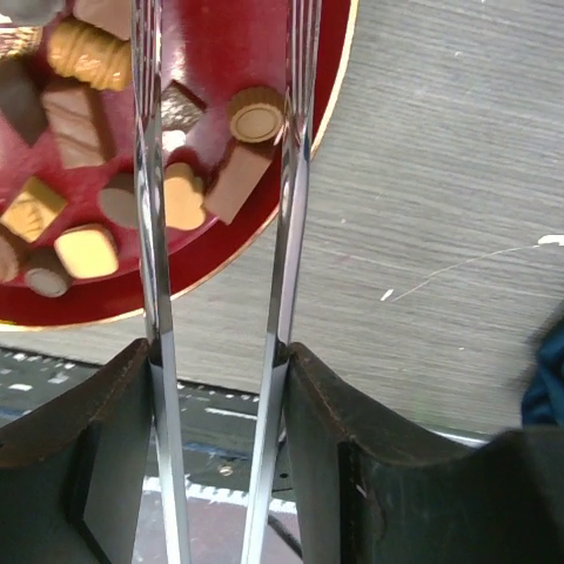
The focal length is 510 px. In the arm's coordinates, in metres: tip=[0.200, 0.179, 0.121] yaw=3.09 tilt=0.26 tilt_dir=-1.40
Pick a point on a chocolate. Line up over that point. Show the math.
Chocolate: at (6, 79)
Where the gripper would land: (230, 213)
Error right in the picture ≈ -0.085 m
Error up in the picture ≈ 0.056 m
Picture right, in the arm's axes = (cos(yaw), sin(yaw)) = (cos(3.09), sin(3.09)) = (-0.999, 0.052)
Picture up, in the arm's axes = (-sin(yaw), cos(yaw)) = (-0.052, -0.999)
Move = error right × picture right + error up × picture up = -0.085 × (-0.999, 0.052) + 0.056 × (-0.052, -0.999) = (0.082, -0.060) m
Target = tip + move = (0.200, 0.179) + (0.082, -0.060) = (0.282, 0.119) m
Distance to move = √(0.082² + (-0.060)²) = 0.102 m
Lined up before the move (within 0.02 m)? 0.102 ≥ 0.02, so no
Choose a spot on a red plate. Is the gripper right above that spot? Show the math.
Red plate: at (223, 35)
Where the gripper would land: (230, 213)
Error right in the picture ≈ -0.004 m
Error up in the picture ≈ 0.068 m
Picture right, in the arm's axes = (cos(yaw), sin(yaw)) = (cos(3.09), sin(3.09)) = (-0.999, 0.052)
Picture up, in the arm's axes = (-sin(yaw), cos(yaw)) = (-0.052, -0.999)
Move = error right × picture right + error up × picture up = -0.004 × (-0.999, 0.052) + 0.068 × (-0.052, -0.999) = (0.000, -0.068) m
Target = tip + move = (0.200, 0.179) + (0.000, -0.068) = (0.200, 0.111) m
Distance to move = √(0.000² + (-0.068)²) = 0.068 m
Lined up (within 0.02 m)? 0.068 ≥ 0.02, so no
